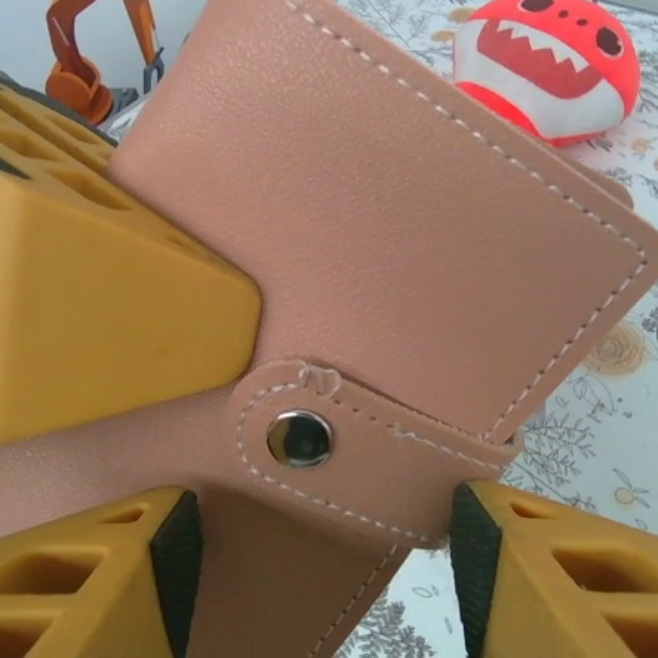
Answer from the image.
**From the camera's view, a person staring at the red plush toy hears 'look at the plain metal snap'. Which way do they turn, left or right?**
left

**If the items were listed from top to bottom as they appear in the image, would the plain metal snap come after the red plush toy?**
yes

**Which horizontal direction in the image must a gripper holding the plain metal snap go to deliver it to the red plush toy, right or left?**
right

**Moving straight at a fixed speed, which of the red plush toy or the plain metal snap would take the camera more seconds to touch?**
the red plush toy

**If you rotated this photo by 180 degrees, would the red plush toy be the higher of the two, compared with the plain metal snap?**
no

